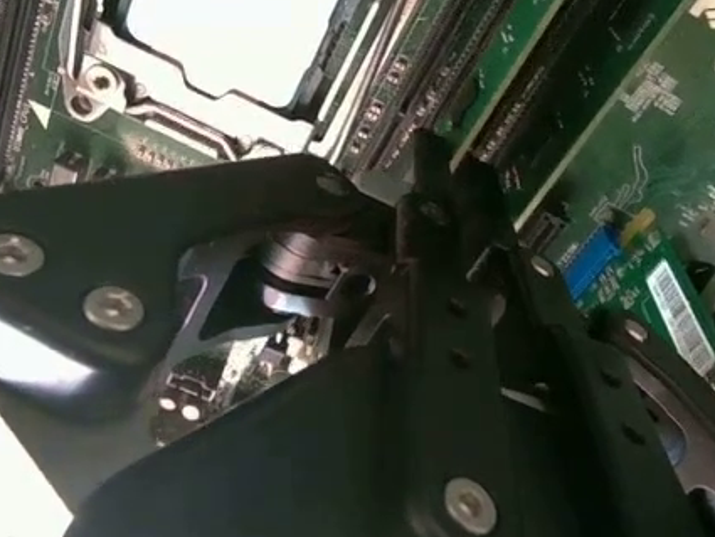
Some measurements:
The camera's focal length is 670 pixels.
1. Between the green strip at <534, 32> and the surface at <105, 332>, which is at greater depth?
the green strip at <534, 32>
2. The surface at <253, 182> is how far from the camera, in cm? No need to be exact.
11 centimetres
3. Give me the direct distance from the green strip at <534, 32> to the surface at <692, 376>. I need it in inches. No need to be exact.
3 inches
